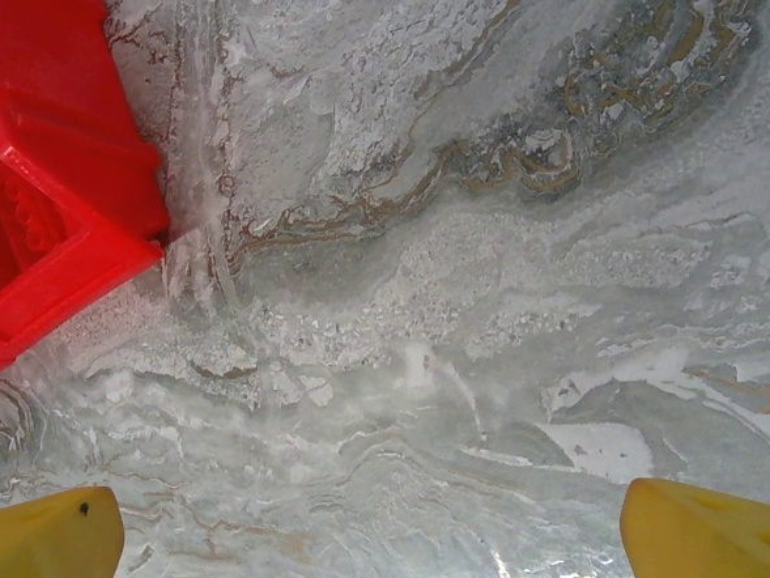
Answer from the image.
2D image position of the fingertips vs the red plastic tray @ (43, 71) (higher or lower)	lower
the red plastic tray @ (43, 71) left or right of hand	left
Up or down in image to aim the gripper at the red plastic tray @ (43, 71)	up
